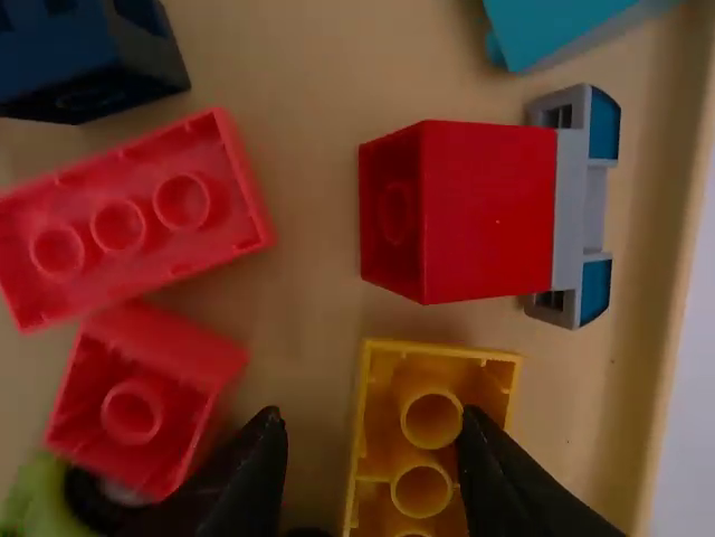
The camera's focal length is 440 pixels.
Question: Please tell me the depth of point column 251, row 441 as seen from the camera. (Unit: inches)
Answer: 2.9 inches

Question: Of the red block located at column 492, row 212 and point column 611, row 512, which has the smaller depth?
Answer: the red block located at column 492, row 212

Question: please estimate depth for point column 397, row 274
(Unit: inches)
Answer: 3.4 inches

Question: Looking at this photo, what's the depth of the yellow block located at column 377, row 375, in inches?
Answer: 3.9 inches

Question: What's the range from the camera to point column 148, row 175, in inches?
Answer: 3.8 inches

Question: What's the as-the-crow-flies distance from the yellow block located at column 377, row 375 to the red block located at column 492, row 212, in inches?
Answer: 1.8 inches

